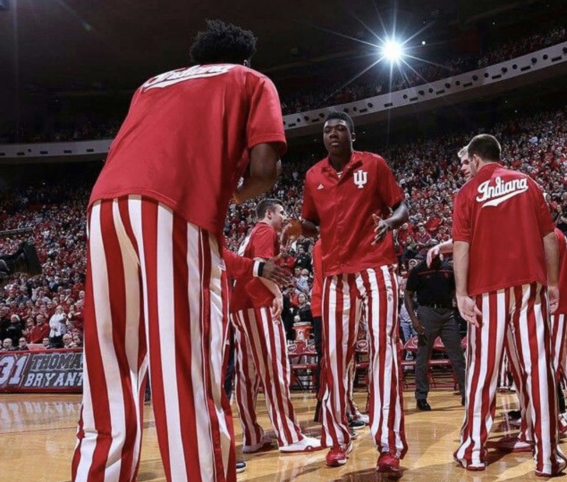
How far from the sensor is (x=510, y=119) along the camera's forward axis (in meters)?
22.4

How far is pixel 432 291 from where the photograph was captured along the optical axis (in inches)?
271

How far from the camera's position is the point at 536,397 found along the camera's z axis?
327 centimetres

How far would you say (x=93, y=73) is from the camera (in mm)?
26971

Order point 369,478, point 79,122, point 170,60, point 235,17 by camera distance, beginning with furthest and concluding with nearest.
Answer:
point 79,122 → point 170,60 → point 235,17 → point 369,478

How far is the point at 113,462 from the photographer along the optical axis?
5.66 ft

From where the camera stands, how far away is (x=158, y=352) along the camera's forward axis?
5.49ft

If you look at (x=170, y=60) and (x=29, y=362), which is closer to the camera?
(x=29, y=362)

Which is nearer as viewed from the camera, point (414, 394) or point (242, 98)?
point (242, 98)

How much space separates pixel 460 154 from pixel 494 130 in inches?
744

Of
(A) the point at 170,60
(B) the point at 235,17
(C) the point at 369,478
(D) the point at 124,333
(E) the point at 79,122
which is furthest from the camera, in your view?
(E) the point at 79,122

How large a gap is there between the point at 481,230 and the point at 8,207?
2765cm

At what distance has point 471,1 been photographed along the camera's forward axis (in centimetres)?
2147

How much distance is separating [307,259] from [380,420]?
10.0m

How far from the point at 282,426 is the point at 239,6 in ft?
61.4

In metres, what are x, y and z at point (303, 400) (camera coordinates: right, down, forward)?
(0.26, 2.11, 8.32)

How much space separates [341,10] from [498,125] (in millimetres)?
6833

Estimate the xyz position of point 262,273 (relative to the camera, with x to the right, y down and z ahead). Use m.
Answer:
(-0.09, 0.13, 2.56)

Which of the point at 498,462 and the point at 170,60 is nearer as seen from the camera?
the point at 498,462

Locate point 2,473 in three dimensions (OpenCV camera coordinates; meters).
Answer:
(-1.73, 1.43, 3.87)

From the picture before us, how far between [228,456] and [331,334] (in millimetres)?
1975

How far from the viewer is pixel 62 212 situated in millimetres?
26807

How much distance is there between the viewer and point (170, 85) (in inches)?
75.9
